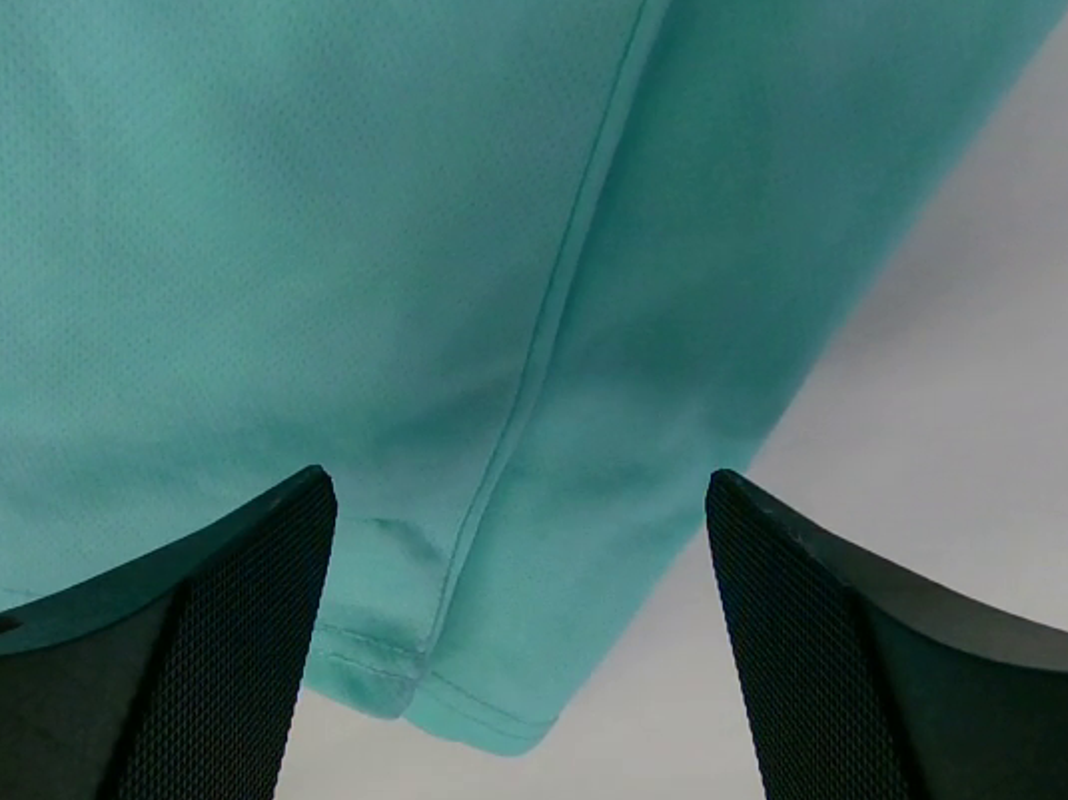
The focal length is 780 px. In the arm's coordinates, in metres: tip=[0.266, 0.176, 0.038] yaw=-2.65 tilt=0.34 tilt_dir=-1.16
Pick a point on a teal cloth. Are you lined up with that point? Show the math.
Teal cloth: at (484, 216)
Spot straight below the gripper: (514, 415)
Gap right in the image ~ -0.005 m
Gap up in the image ~ 0.045 m
Image right, in the arm's axes = (cos(yaw), sin(yaw)) = (cos(-2.65), sin(-2.65)) = (-0.882, -0.472)
Image up, in the arm's axes = (-sin(yaw), cos(yaw)) = (0.472, -0.882)
Move = gap right * image right + gap up * image up = -0.005 * (-0.882, -0.472) + 0.045 * (0.472, -0.882) = (0.026, -0.037) m
New position = tip + move = (0.266, 0.176) + (0.026, -0.037) = (0.292, 0.139) m
Length of the move = sqrt(0.026**2 + (-0.037)**2) = 0.045 m
Lined up (within 0.02 m)? 0.045 >= 0.02, so no
